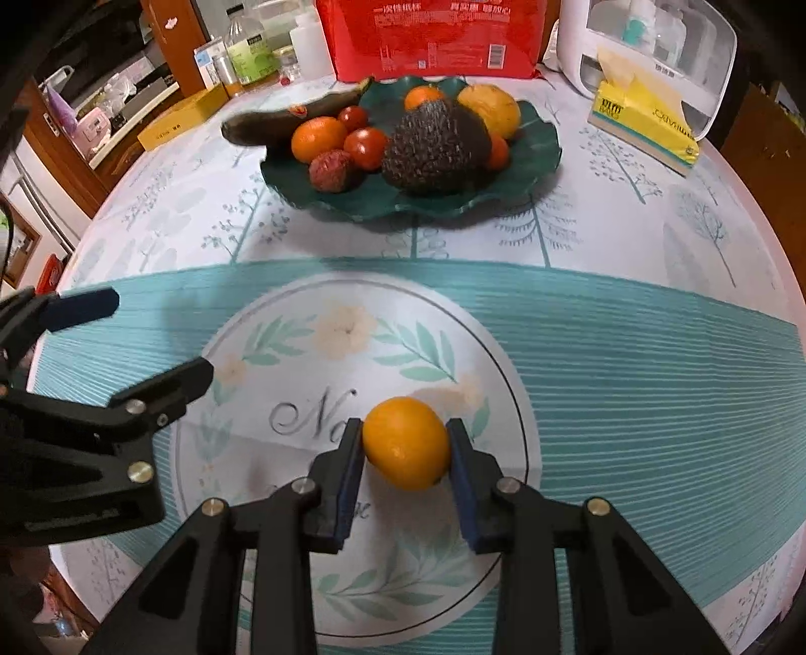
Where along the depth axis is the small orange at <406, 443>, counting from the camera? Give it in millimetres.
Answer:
102 millimetres
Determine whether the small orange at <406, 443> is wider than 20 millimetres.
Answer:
yep
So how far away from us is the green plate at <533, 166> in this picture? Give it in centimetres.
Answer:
17.2 centimetres
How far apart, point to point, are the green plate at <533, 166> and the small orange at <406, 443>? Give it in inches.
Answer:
7.6 inches
